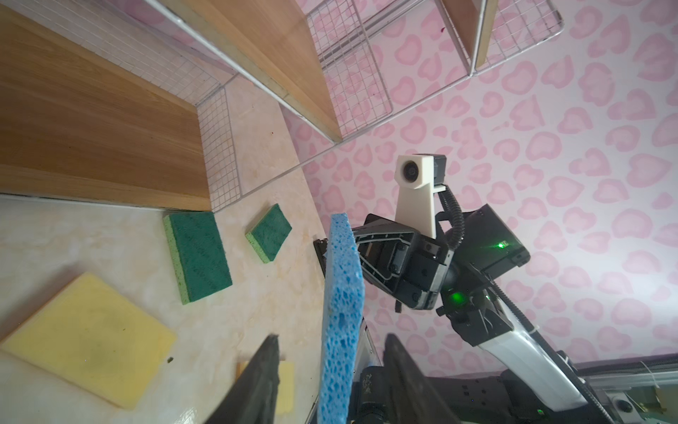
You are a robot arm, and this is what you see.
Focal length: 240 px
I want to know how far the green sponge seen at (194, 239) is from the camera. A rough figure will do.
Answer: Roughly 13 inches.
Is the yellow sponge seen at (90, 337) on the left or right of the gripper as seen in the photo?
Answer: Left.
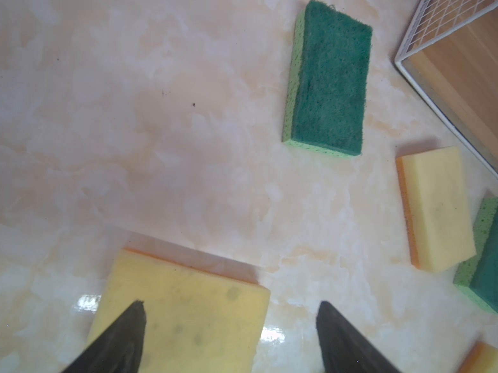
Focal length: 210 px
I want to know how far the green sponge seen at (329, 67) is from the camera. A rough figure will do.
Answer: Roughly 7 inches.
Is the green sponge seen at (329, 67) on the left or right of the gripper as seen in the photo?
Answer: Right.
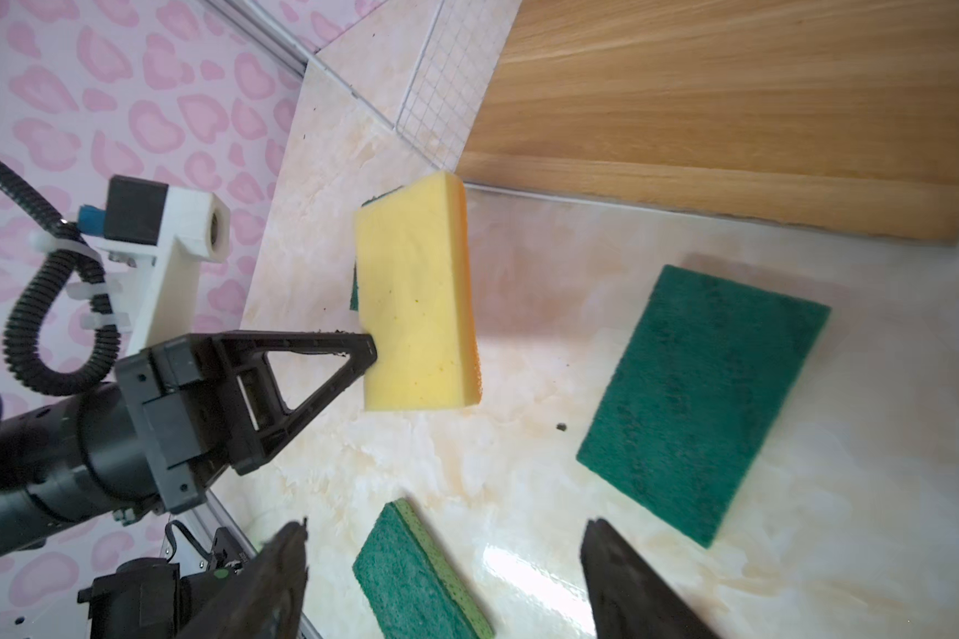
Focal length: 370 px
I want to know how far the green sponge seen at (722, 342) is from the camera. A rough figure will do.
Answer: Roughly 7 inches.
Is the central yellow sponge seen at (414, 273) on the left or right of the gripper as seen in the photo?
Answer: Left.
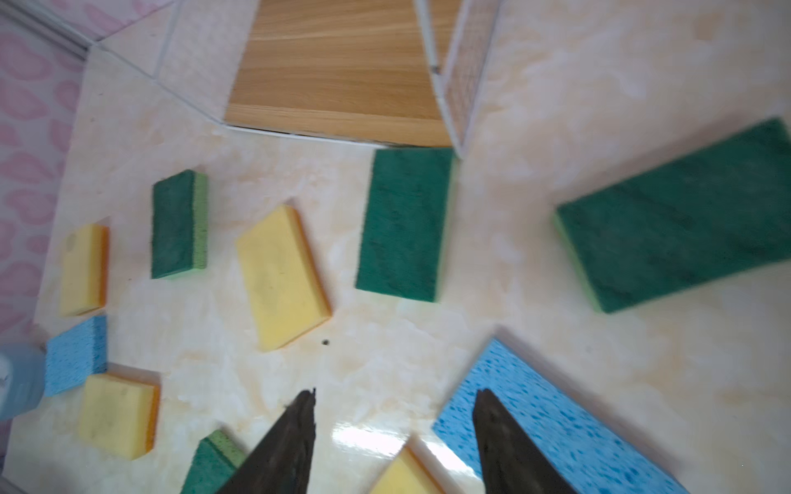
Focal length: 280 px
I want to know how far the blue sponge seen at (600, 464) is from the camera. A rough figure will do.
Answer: Roughly 6 inches.
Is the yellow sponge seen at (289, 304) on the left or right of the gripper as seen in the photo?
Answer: Left.
